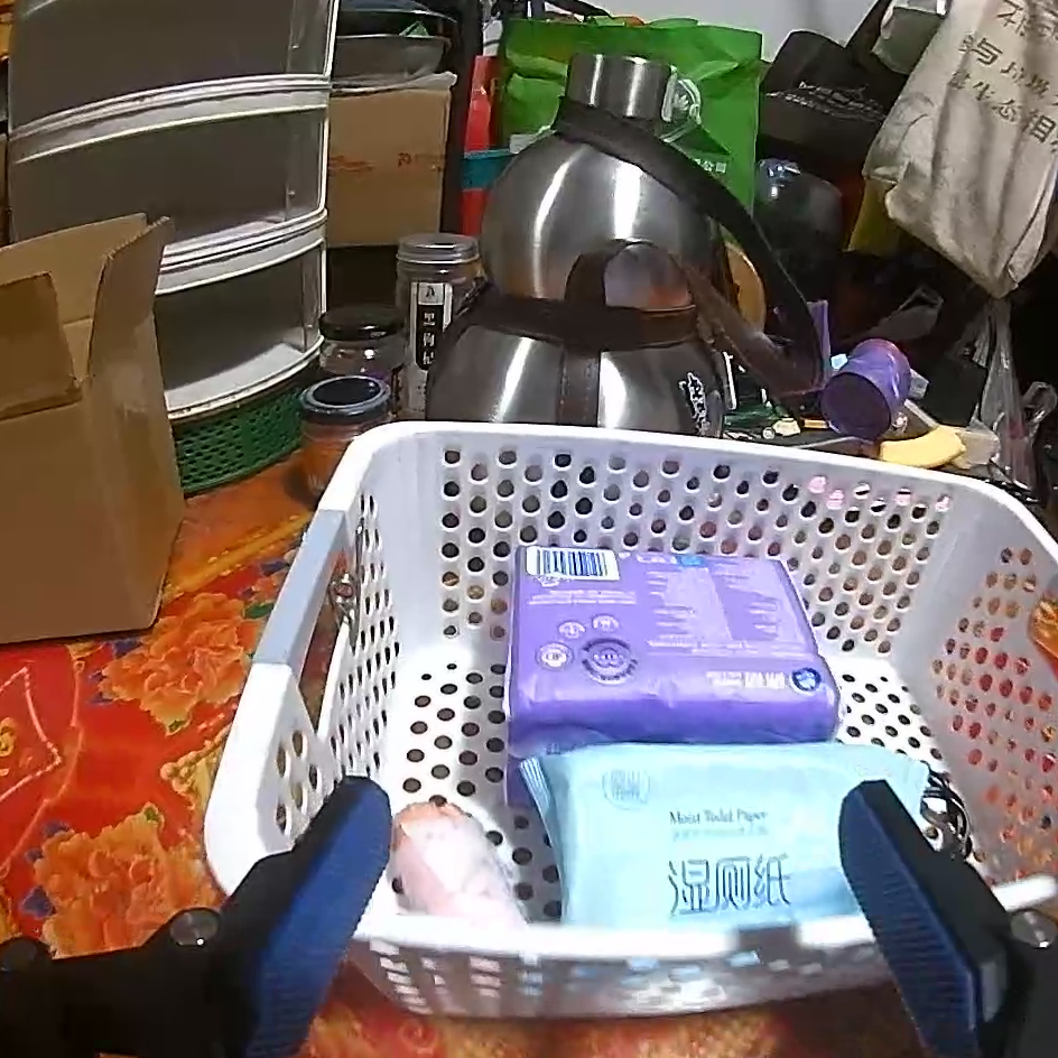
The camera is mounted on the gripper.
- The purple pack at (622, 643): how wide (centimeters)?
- Somewhere near 11.5 centimeters.
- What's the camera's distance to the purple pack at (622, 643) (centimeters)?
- Approximately 24.2 centimeters.
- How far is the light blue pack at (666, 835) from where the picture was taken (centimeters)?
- Its depth is about 20.8 centimeters.
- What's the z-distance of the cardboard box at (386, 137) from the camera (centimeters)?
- Close to 64.0 centimeters.
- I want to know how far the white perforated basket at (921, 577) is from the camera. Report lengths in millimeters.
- It's 333 millimeters away.
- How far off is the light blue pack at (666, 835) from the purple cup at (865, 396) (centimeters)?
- Roughly 43.6 centimeters.
